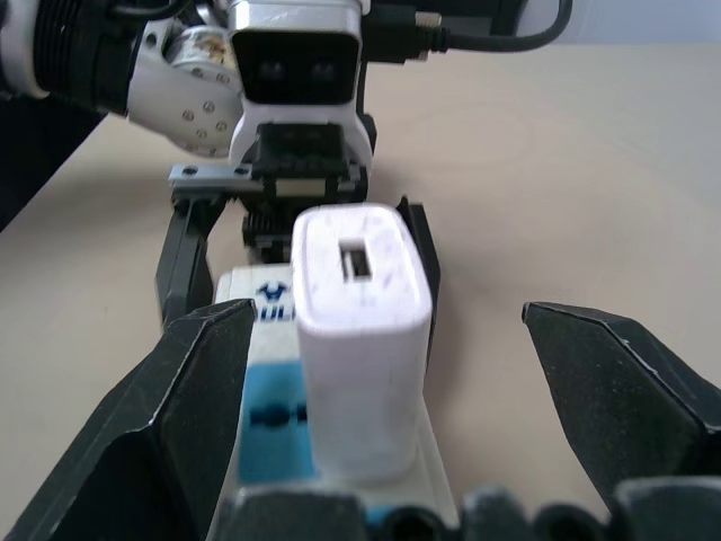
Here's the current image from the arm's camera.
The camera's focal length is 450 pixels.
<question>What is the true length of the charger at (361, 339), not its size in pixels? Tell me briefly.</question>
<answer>Somewhere around 6.1 centimeters.</answer>
